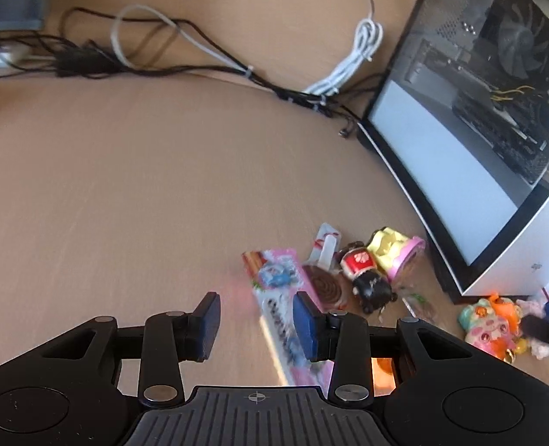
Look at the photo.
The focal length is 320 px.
point-to-point distance point column 319, row 302–point column 213, row 31 (centimeters) = 44
point-to-point distance point column 489, row 214–point column 502, row 36 (centimeters) = 20
point-to-point distance point column 214, row 210–point column 133, row 75 (centimeters) = 31
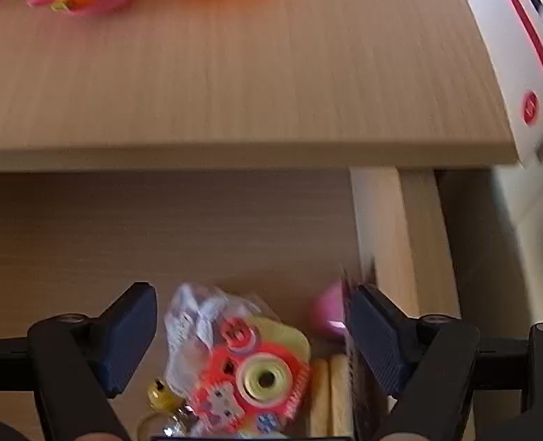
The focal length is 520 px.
point-to-point distance point column 444, row 335–point column 55, row 160 (centimeters) = 17
point-to-point distance point column 170, row 109–point column 302, row 49 (centimeters) = 7
point-to-point distance point column 429, row 228–point column 77, row 97 (centimeters) = 17
